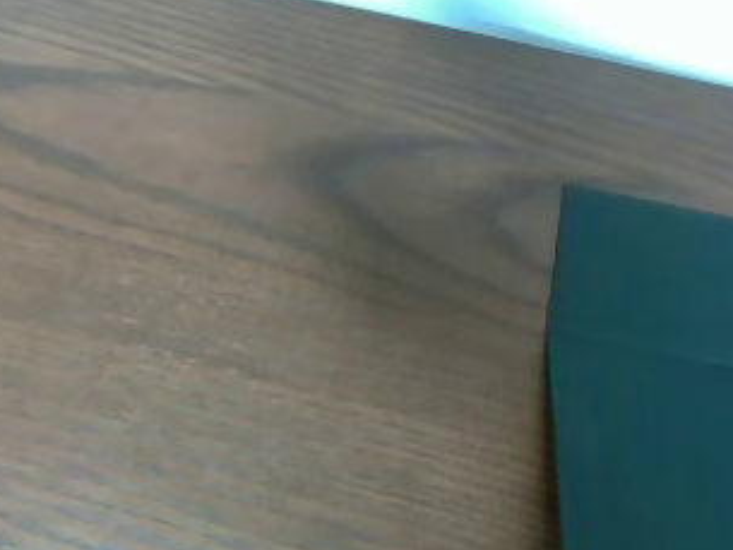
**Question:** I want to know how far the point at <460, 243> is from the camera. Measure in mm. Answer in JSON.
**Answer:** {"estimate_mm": 404}

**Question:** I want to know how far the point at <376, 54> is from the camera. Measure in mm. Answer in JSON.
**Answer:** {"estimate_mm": 435}

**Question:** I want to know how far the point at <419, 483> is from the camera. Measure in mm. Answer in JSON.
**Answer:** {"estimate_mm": 360}

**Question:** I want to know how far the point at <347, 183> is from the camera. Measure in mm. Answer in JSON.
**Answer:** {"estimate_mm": 406}

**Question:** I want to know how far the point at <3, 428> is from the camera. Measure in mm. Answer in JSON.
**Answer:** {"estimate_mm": 338}

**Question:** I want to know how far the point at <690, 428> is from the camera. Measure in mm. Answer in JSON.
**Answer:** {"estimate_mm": 367}

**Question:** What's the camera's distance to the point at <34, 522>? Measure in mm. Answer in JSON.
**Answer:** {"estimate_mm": 326}

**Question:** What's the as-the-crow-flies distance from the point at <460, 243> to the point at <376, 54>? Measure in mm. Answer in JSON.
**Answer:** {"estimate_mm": 116}

